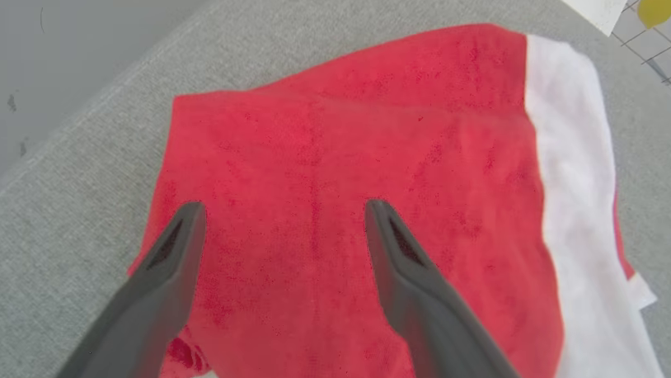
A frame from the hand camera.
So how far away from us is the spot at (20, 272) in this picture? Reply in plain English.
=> Depth: 15.3 centimeters.
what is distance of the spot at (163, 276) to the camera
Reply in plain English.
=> That's 7.6 centimeters.
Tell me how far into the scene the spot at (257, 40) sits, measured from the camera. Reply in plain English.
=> 20.3 centimeters, roughly.
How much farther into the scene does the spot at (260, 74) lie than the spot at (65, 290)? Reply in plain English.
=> The spot at (260, 74) is 4.3 centimeters farther back.
